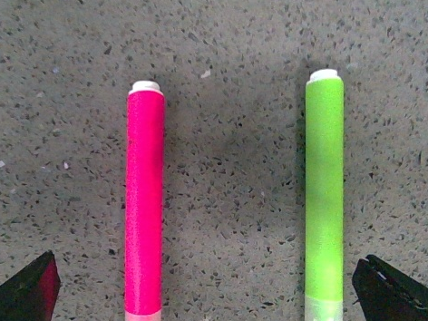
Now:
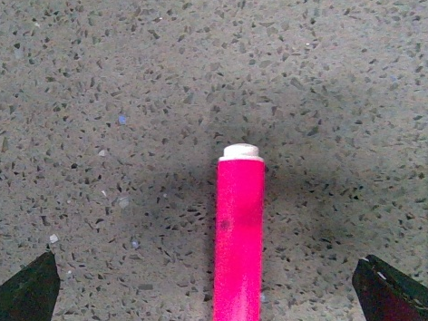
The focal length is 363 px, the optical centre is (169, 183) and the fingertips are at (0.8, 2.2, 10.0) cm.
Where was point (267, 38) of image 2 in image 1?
[170, 2]
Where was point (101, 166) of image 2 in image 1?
[38, 105]
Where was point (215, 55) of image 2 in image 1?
[128, 16]
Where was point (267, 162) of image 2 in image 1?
[169, 98]
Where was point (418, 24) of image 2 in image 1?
out of view
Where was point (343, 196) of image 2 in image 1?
[229, 123]
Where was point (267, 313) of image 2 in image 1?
[171, 216]
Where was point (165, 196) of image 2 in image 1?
[89, 127]
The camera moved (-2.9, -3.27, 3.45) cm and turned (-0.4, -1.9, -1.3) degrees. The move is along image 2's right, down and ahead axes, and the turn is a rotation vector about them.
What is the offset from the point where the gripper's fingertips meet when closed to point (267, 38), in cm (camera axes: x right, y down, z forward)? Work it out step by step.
Match in image 1: (170, 2)
Lens distortion: small
With the camera's turn undone = (170, 2) rotated by (0.4, 1.9, 1.3) degrees = (186, -1)
Parallax in x = 186 - 267 = -81 px
Pixels from centre = 186 - 169 = 17 px
Depth = (focal length × move right - pixels from centre × move ahead) / parallax = (363 × (-2.9) - 17 × 3.45) / (-81) = (-1052.7 - 58.65) / (-81) = -1111.35 / (-81) = 13.7 cm
Right of the camera = (x - centre x) × depth / focal length = (267 - 169) × 13.7 / 363 = 3.7 cm
Down from the camera = (y - centre y) × depth / focal length = (38 - 183) × 13.7 / 363 = -5.5 cm
Offset = (right, down, depth) - fingertips = (3.7, -5.5, 13.7) - (0.8, 2.2, 10.0) = (2.9, -7.7, 3.7) cm
Between the fingers? no
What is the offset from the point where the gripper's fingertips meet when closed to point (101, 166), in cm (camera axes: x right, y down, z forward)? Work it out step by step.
Match in image 1: (38, 105)
Lens distortion: small
With the camera's turn undone = (38, 105) rotated by (0.4, 1.9, 1.3) degrees = (53, 100)
Parallax in y = 100 - 166 = -66 px
Pixels from centre = 100 - 183 = -83 px
Depth = (focal length × move down - pixels from centre × move ahead) / parallax = (363 × (-3.27) - (-83) × 3.45) / (-66) = (-1187.01 - (-286.35)) / (-66) = -900.66 / (-66) = 13.6 cm
Right of the camera = (x - centre x) × depth / focal length = (101 - 169) × 13.6 / 363 = -2.5 cm
Down from the camera = (y - centre y) × depth / focal length = (166 - 183) × 13.6 / 363 = -0.6 cm
Offset = (right, down, depth) - fingertips = (-2.5, -0.6, 13.6) - (0.8, 2.2, 10.0) = (-3.3, -2.8, 3.6) cm
Between the fingers? no
